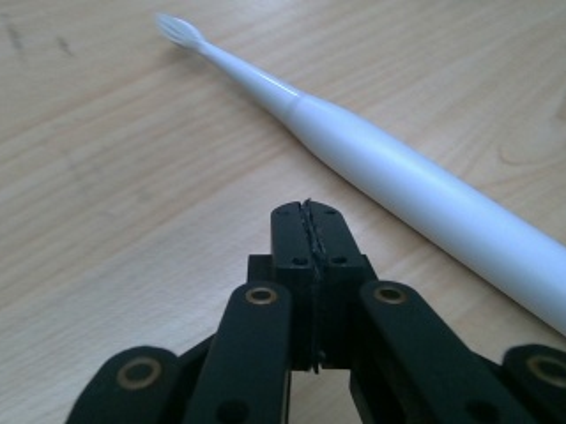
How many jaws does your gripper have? Two jaws
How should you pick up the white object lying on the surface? Grip it gently around its smooth handle and avoid touching the bristles.
How much farther off is the spot at <151, 299> than the spot at <315, 361>? In cm, please. 6
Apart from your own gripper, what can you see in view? A white electric toothbrush on a wood-grain surface
How far into the scene is the toothbrush at <418, 181>, counting from the camera? In cm, please. 15
